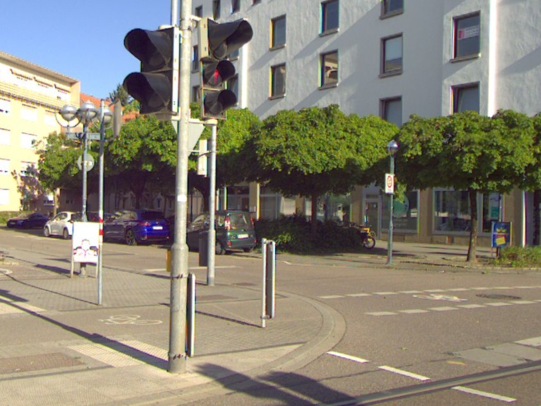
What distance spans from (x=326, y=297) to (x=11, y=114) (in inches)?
2180

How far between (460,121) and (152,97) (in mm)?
19007

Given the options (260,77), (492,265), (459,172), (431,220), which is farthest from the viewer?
(260,77)

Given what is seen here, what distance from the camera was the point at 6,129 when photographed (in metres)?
59.5

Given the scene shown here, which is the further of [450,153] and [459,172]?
[459,172]

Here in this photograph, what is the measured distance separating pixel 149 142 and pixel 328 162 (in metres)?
8.69

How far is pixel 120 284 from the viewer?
13116mm

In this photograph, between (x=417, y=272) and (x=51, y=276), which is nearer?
(x=51, y=276)

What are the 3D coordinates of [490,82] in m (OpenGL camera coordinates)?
(9.60, 5.20, -32.21)

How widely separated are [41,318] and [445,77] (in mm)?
28568

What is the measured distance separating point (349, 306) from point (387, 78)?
26619 mm

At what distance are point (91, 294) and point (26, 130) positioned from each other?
186 ft

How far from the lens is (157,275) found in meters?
14.9

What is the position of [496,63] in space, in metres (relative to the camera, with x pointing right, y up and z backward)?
(9.77, 5.98, -32.02)

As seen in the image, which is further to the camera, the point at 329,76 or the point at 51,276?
the point at 329,76

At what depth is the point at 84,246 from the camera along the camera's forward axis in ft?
48.0

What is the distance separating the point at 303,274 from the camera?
1612 cm

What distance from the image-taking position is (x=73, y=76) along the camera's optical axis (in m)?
71.8

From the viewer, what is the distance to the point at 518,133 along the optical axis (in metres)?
21.3

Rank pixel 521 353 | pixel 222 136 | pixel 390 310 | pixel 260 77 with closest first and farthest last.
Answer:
pixel 521 353, pixel 390 310, pixel 222 136, pixel 260 77

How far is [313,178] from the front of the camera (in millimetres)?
27713

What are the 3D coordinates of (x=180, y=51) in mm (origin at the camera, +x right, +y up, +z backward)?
(-844, 1350, -6024)

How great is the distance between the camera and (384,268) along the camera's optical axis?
63.3ft
